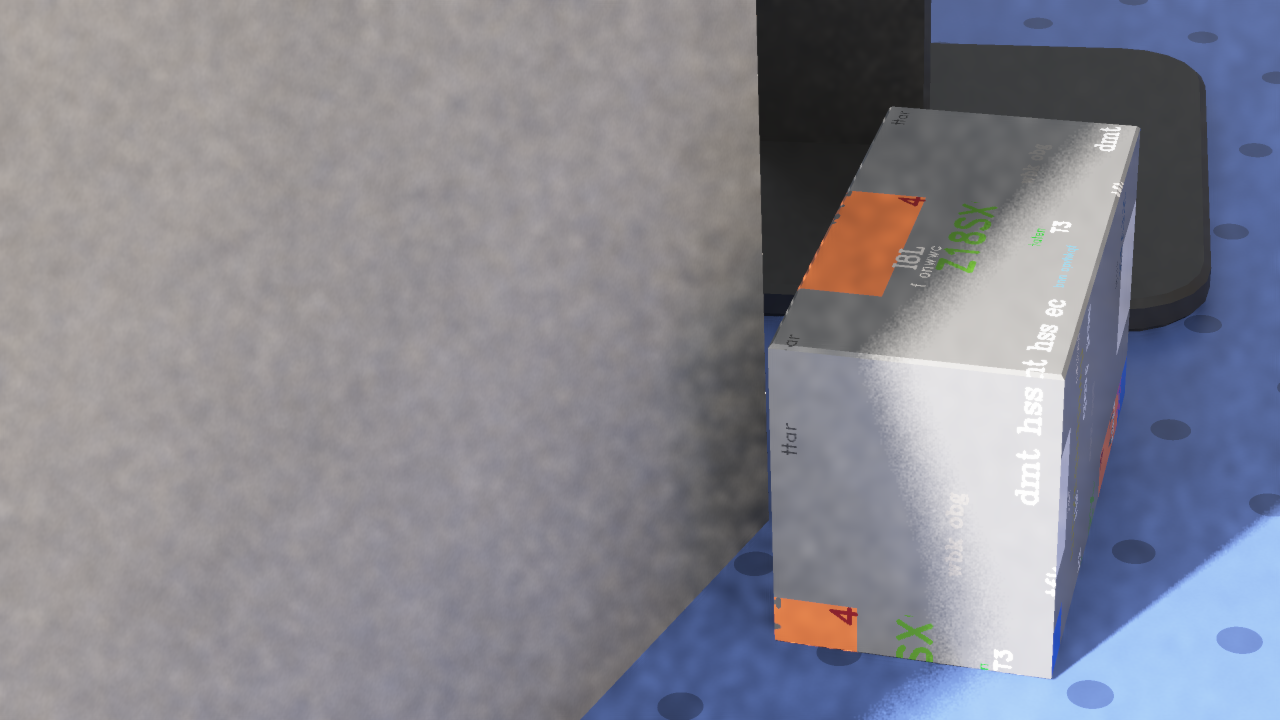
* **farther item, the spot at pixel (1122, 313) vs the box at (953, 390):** The spot at pixel (1122, 313).
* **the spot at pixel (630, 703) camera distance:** 53.1 cm.
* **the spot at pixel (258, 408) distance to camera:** 40.3 cm.
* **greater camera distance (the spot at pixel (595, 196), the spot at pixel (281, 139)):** The spot at pixel (595, 196).
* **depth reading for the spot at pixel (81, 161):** 35.3 cm.
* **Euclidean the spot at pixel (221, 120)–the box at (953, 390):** 18.2 cm.
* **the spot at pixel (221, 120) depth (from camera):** 37.8 cm.
